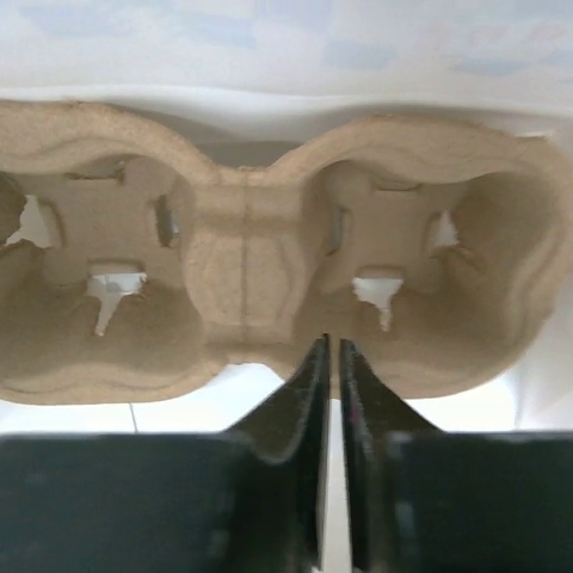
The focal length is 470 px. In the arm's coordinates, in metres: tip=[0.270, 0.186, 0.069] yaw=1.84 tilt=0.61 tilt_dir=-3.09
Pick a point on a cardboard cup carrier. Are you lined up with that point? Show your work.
Cardboard cup carrier: pixel (258, 299)
Where the gripper would land if lowered vertically: (319, 309)
Error right in the image ≈ -0.023 m
Error up in the image ≈ 0.014 m
Image right, in the arm's axes = (cos(yaw), sin(yaw)) = (cos(1.84), sin(1.84)) = (-0.266, 0.964)
Image up, in the arm's axes = (-sin(yaw), cos(yaw)) = (-0.964, -0.266)
Move = error right × image right + error up × image up = -0.023 × (-0.266, 0.964) + 0.014 × (-0.964, -0.266) = (-0.007, -0.026) m
Goal = tip + move = (0.270, 0.186) + (-0.007, -0.026) = (0.263, 0.160) m
Distance to move = √((-0.007)² + (-0.026)²) = 0.027 m
Lined up (within 0.02 m)? 0.027 ≥ 0.02, so no
